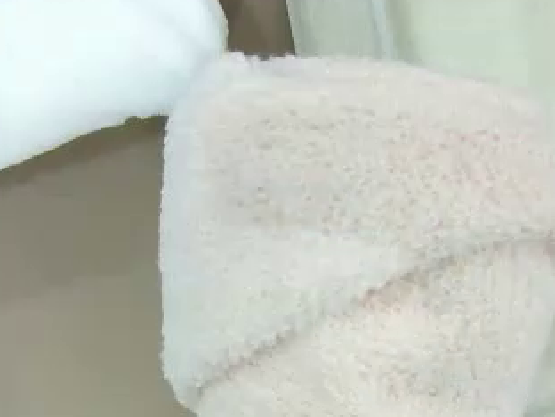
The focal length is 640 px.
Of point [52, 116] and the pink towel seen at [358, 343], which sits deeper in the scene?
Point [52, 116].

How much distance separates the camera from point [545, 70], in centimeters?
37.9 cm.

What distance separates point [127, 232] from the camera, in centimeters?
34.9 cm.

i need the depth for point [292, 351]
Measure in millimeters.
93 mm.

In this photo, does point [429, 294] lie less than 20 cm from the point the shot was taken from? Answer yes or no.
Yes.

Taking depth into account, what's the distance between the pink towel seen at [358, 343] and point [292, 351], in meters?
0.010 m.

